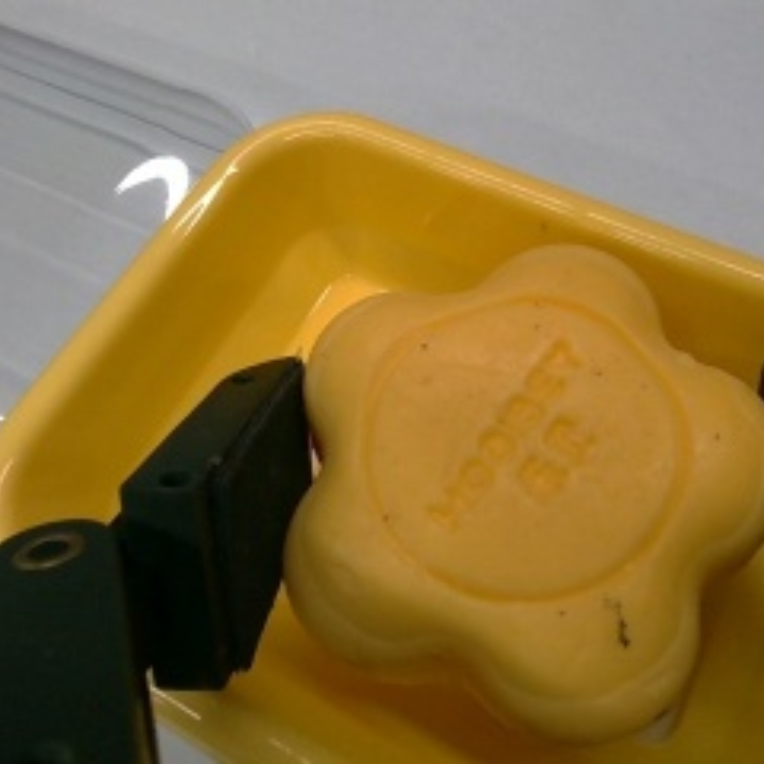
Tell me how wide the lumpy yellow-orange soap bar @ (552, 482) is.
It measures about 2in.

